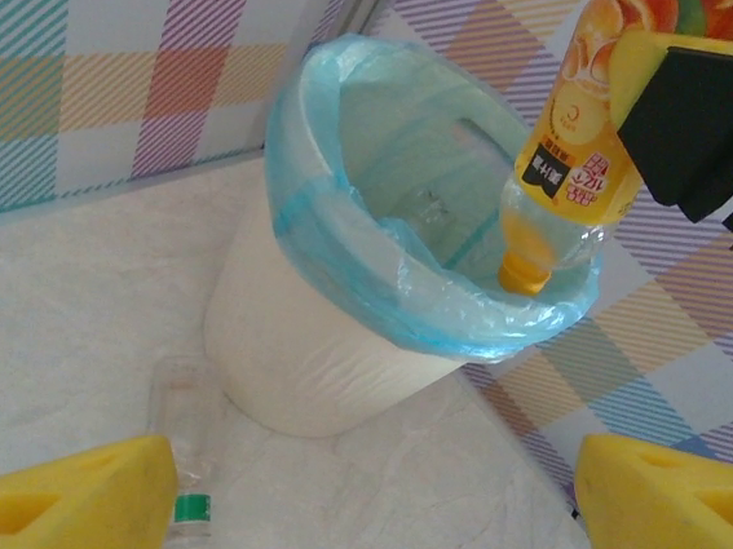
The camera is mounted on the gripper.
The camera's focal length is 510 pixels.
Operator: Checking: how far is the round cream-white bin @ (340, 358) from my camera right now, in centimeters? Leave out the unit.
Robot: 37.1
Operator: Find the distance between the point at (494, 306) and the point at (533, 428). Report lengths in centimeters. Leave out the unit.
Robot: 49.3
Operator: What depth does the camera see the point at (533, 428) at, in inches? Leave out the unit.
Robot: 28.1
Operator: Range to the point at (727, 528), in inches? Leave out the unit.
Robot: 2.3
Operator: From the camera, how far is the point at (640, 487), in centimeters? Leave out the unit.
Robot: 7.2
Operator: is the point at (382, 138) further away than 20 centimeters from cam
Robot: Yes
